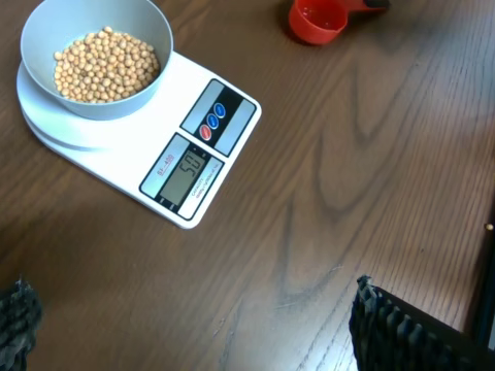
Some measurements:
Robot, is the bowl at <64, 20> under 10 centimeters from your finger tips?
no

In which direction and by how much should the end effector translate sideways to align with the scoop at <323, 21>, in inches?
5.9 inches right or so.

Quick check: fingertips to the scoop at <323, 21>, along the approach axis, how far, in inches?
Roughly 14.9 inches ahead of the tips.

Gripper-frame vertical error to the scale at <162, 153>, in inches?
The gripper should go 1.5 inches down.

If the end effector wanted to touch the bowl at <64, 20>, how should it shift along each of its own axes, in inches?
Move the gripper 4.7 inches left, 2.9 inches up and 10.2 inches forward.

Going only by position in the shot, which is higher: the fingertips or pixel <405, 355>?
The fingertips are higher in the shot.

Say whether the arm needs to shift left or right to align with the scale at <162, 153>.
Going by the photo, left.

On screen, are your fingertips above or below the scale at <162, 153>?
In the camera image, the fingertips are below the scale at <162, 153>.

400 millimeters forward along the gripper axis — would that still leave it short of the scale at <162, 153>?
no

